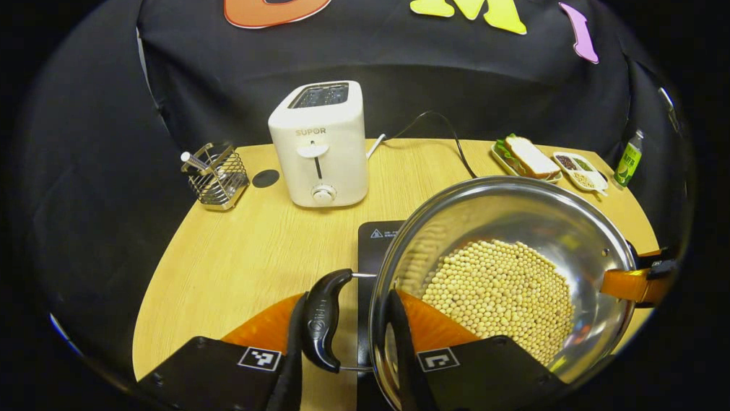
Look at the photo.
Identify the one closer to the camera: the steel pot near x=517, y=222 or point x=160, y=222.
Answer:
The steel pot near x=517, y=222 is nearer the lens.
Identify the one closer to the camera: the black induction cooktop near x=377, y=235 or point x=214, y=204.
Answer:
The black induction cooktop near x=377, y=235 is nearer the lens.
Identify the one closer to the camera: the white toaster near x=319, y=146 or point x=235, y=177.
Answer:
The white toaster near x=319, y=146 is nearer the lens.
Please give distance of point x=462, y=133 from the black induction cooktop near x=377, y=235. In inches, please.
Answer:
It comes to 18.8 in.
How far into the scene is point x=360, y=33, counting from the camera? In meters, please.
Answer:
Depth: 0.363 m.
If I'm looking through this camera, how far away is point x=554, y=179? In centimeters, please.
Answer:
It's about 35.0 cm away.
